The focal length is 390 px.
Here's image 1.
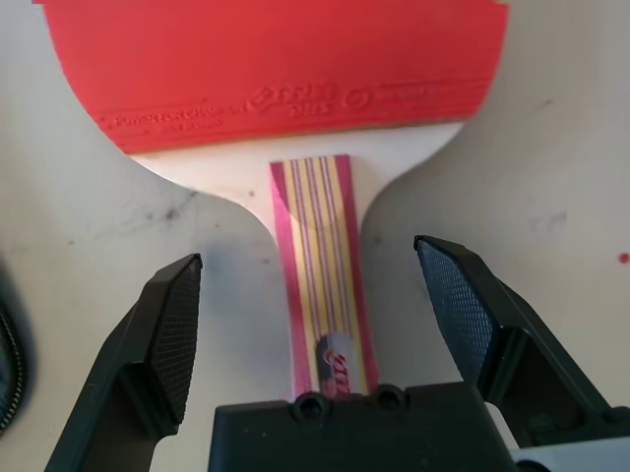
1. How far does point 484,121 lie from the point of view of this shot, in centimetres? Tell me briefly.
About 14.9 cm.
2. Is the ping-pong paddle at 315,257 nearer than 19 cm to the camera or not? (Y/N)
Y
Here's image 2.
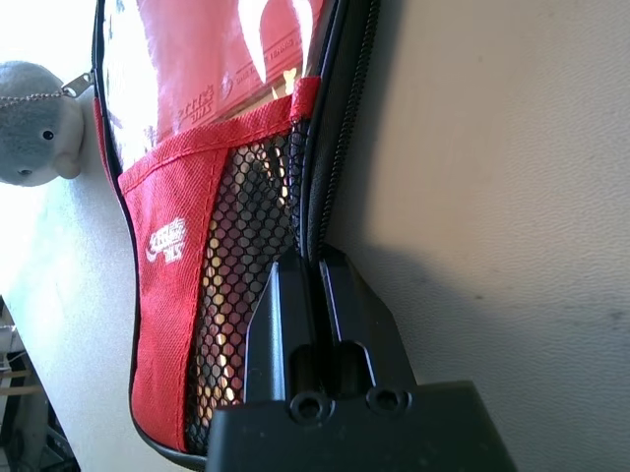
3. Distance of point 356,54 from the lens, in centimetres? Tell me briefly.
Approximately 11.2 cm.
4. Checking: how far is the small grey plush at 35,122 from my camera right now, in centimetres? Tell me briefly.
24.3 cm, roughly.
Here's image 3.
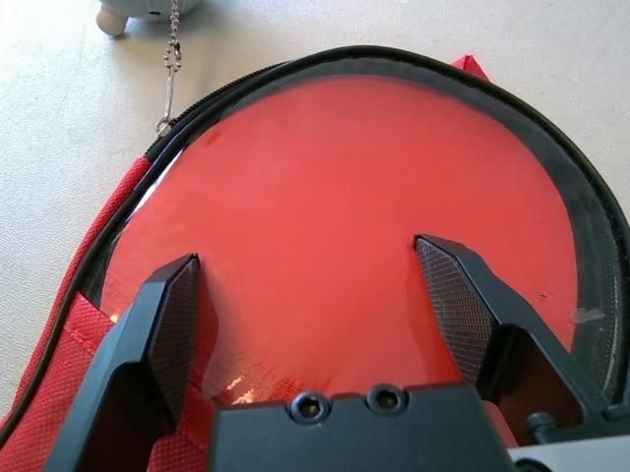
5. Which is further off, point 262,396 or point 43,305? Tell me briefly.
point 43,305
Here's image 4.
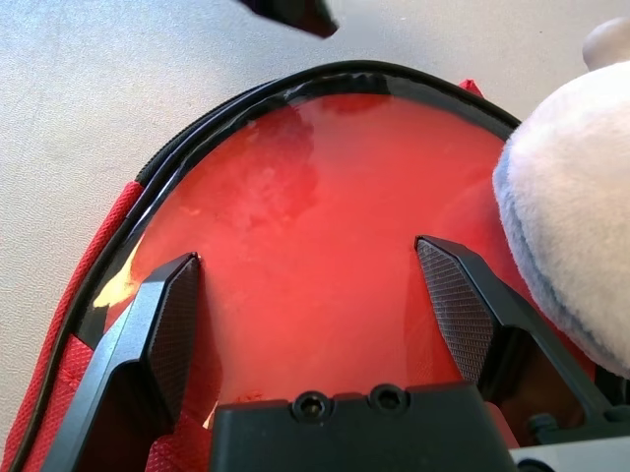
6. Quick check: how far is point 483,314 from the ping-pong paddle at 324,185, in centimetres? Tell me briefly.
Around 7.4 cm.
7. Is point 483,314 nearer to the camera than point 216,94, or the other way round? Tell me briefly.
Point 483,314, it seems.
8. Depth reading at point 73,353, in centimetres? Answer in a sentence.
It's roughly 11.3 cm from the lens.
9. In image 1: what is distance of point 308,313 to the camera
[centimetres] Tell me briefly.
Roughly 11.7 cm from the viewpoint.
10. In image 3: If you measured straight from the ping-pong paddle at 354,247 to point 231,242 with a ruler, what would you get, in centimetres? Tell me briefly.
Looks like 3.9 cm.
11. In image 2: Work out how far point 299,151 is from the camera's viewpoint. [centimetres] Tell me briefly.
Around 11.6 cm.
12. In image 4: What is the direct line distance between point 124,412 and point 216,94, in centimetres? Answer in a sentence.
It's about 12.8 cm.
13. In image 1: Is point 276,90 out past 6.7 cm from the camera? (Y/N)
Y
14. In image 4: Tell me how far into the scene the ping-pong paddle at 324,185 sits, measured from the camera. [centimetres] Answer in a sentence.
I'd say 14.5 cm.
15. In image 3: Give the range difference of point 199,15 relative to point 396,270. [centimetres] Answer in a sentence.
Depth difference is 8.0 cm.
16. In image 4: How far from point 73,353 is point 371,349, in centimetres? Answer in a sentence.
They're about 9.0 cm apart.
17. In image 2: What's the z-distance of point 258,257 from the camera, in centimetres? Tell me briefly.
Estimated at 12.5 cm.
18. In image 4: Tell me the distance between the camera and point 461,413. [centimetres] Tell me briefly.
About 6.1 cm from the camera.
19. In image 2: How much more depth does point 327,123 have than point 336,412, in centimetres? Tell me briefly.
Looks like 5.1 cm.
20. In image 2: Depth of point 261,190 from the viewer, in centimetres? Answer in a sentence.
It's roughly 12.6 cm from the lens.
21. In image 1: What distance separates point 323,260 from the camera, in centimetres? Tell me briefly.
About 11.7 cm from the camera.
